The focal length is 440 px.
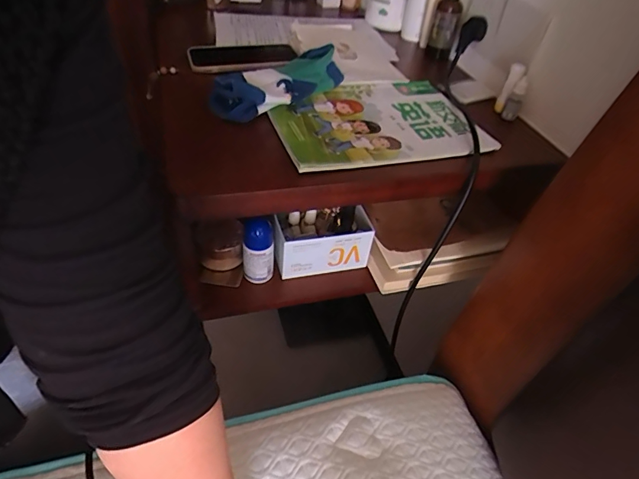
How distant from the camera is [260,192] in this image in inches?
17.80

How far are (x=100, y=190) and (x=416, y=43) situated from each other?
0.74 m

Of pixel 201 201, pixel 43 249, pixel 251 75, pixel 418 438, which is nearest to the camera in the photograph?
pixel 43 249

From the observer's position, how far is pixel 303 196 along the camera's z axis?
0.47 meters

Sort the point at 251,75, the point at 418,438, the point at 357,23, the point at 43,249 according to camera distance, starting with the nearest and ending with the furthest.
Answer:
the point at 43,249 → the point at 418,438 → the point at 251,75 → the point at 357,23

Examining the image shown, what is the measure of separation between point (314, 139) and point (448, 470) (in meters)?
0.39

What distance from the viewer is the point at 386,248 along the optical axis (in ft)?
1.89

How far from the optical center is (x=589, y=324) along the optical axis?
0.39 meters

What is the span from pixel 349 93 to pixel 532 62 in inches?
11.22

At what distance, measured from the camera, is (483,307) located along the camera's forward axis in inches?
21.64

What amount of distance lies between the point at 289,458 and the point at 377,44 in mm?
662

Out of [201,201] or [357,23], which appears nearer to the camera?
[201,201]

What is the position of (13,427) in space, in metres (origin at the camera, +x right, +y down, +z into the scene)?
(-0.295, 0.181, 0.422)

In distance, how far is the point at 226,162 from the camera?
1.559ft

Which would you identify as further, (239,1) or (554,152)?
(239,1)

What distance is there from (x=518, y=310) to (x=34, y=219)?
17.74 inches

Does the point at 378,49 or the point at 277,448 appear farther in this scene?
the point at 378,49

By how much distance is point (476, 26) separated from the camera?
676mm

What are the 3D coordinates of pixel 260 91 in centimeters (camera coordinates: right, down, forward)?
(-7.4, -18.4, 54.4)

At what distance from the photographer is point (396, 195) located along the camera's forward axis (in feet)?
1.65

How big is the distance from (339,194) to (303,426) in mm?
262

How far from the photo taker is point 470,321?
0.56 meters

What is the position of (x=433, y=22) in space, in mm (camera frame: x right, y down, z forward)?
(195, -371, 746)
